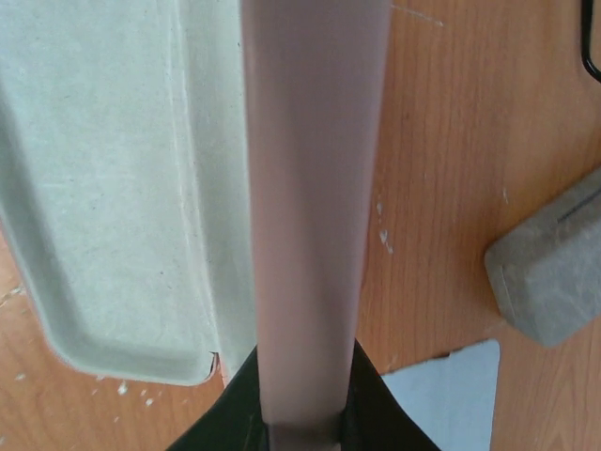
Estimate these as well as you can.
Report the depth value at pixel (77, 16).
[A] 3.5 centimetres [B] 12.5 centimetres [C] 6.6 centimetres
B
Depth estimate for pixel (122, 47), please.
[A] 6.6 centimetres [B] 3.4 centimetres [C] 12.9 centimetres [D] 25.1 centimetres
C
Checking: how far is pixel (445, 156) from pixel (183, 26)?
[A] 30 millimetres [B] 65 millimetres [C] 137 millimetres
C
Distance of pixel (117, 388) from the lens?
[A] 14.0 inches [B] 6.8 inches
B
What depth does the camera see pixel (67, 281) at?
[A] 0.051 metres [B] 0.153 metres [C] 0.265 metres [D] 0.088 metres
B
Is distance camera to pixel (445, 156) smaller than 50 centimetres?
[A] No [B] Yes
B
